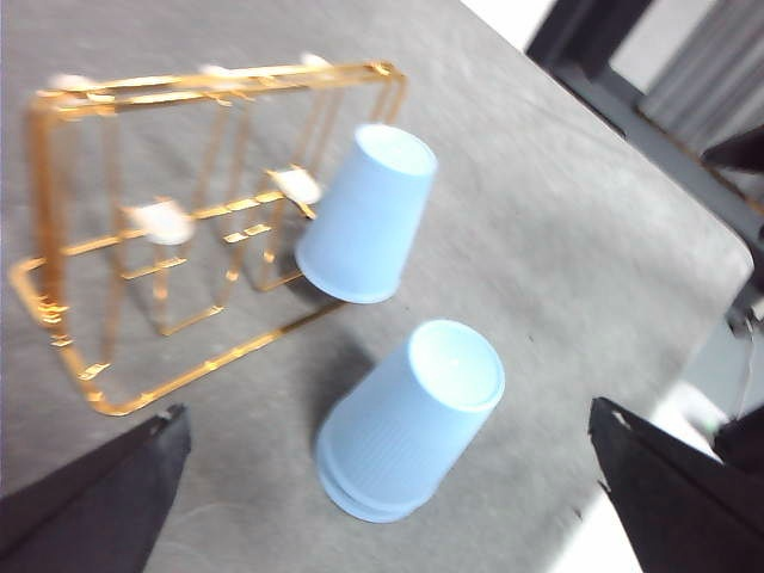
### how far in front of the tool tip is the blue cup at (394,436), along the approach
5.5 inches.

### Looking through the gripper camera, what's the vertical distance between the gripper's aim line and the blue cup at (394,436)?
4.2 inches down.

